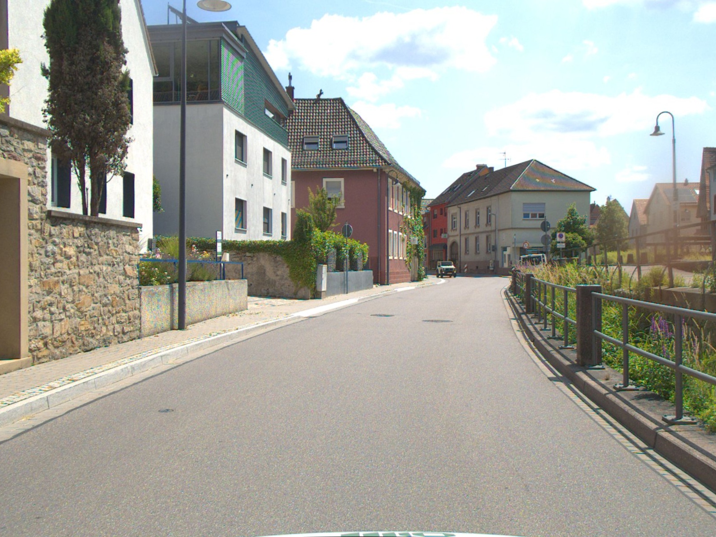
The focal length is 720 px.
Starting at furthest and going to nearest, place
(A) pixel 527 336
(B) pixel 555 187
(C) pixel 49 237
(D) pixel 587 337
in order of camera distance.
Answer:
(B) pixel 555 187, (A) pixel 527 336, (D) pixel 587 337, (C) pixel 49 237

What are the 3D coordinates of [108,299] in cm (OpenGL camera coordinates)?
(-390, -46, -1132)

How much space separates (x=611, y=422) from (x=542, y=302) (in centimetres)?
1196

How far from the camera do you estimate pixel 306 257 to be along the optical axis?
27.7m

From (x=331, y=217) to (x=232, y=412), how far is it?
110ft

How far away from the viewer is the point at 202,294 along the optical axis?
53.5ft

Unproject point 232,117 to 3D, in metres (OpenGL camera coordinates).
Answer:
(-5.41, 6.19, -31.08)

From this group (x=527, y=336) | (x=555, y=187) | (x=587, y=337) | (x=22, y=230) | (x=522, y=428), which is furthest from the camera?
(x=555, y=187)

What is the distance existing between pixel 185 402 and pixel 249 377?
1824mm

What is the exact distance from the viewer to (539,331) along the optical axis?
49.1 ft

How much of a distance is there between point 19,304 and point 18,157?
170cm

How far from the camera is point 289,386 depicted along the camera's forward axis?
869 centimetres

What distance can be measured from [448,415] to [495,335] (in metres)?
8.27

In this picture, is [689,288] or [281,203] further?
[281,203]

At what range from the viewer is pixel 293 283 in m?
27.8

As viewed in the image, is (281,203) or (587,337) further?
(281,203)

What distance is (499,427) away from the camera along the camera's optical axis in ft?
22.1

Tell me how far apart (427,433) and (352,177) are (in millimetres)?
40989

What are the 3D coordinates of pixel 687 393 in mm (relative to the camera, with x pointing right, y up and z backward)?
(3034, -1100, -6657)

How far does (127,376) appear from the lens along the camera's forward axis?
9.36 meters

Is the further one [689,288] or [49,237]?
[689,288]

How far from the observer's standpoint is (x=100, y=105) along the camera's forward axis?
37.7 ft

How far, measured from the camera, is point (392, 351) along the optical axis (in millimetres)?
12402
